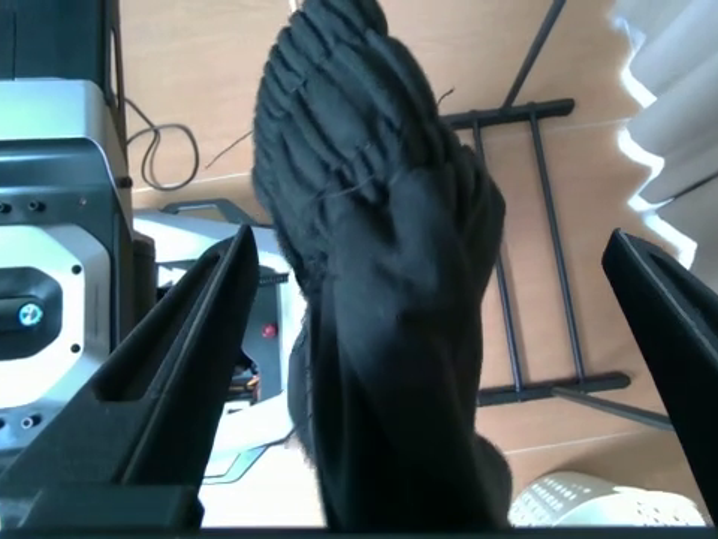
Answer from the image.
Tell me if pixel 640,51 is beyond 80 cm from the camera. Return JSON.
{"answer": true}
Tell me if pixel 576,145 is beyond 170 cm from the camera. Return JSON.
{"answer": false}
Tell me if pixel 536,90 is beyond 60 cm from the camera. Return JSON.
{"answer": true}
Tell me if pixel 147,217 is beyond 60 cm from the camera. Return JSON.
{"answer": true}
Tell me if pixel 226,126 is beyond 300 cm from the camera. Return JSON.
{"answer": false}
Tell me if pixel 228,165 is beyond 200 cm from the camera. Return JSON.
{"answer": false}
